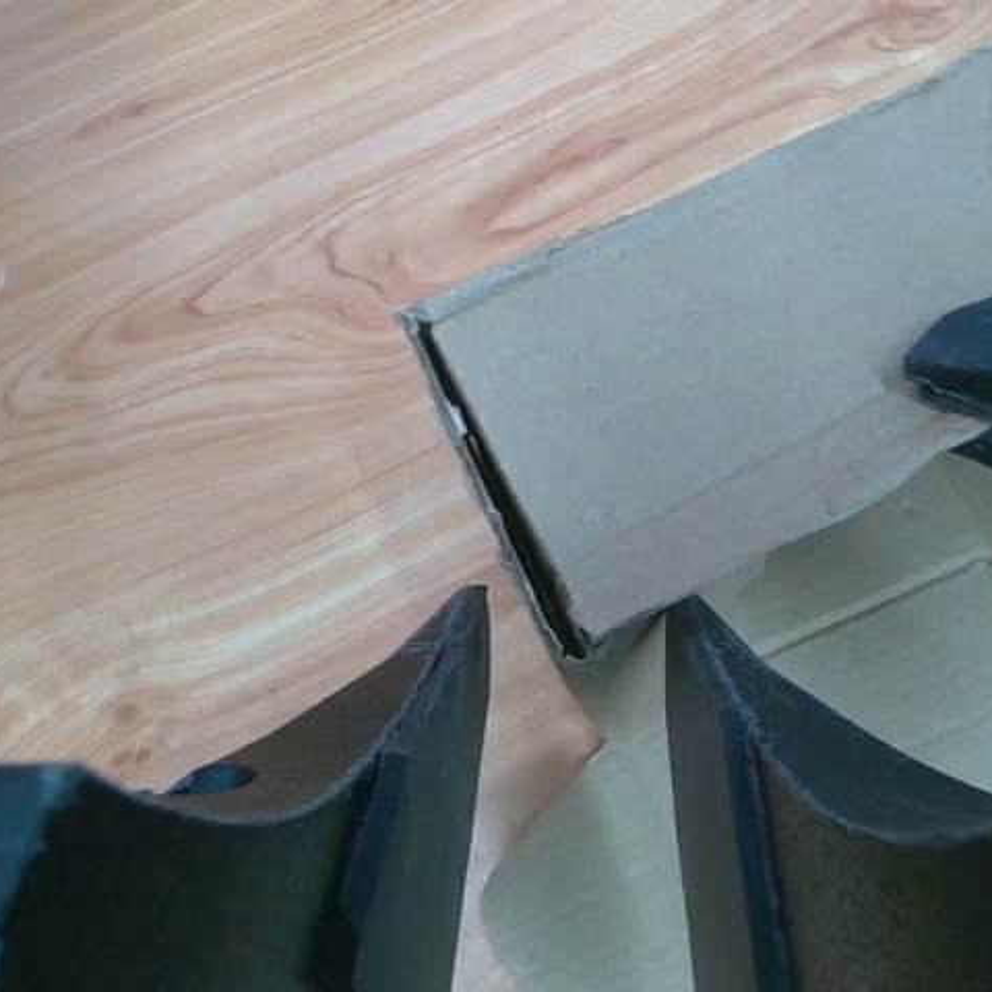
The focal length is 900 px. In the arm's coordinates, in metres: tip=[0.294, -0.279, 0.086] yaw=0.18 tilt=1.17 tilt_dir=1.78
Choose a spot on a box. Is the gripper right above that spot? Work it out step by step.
Box: at (685, 414)
Going straight down, the gripper lands at: (573, 608)
Offset right in the image ≈ 0.017 m
Offset up in the image ≈ 0.022 m
Image right, in the arm's axes = (cos(yaw), sin(yaw)) = (cos(0.18), sin(0.18)) = (0.984, 0.179)
Image up, in the arm's axes = (-sin(yaw), cos(yaw)) = (-0.179, 0.984)
Move = offset right × image right + offset up × image up = 0.017 × (0.984, 0.179) + 0.022 × (-0.179, 0.984) = (0.013, 0.025) m
New position = tip + move = (0.294, -0.279) + (0.013, 0.025) = (0.307, -0.254) m
Distance to move = √(0.013² + 0.025²) = 0.028 m
Lined up (within 0.02 m)? 0.028 ≥ 0.02, so no
